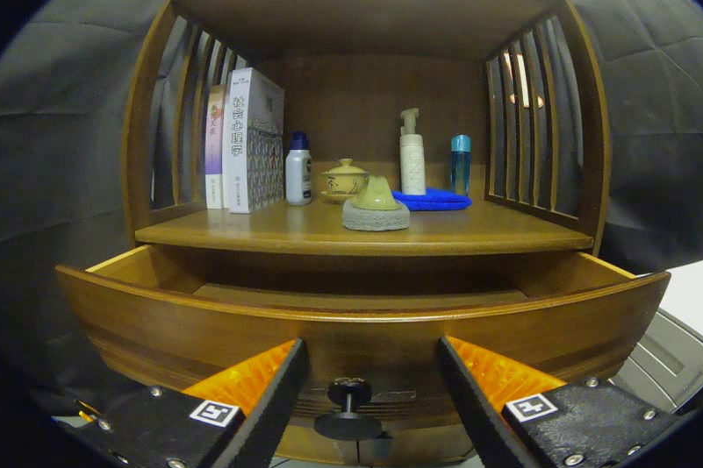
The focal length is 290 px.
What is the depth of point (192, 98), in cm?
35.5
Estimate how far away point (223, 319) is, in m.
0.14
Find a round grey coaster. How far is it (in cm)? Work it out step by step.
Position in the image: (375, 220)
Endpoints: (342, 214), (408, 218)
Size in the image = √((408 - 342)² + (218 - 214)²) = 66 px
True size ≈ 7.3 cm
Depth = focal length · true size / size in the image = 290 · 7.3 / 66 = 32.1 cm
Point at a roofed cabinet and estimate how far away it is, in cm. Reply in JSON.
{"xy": [369, 8], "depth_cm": 32.5}
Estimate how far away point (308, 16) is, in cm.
34.5
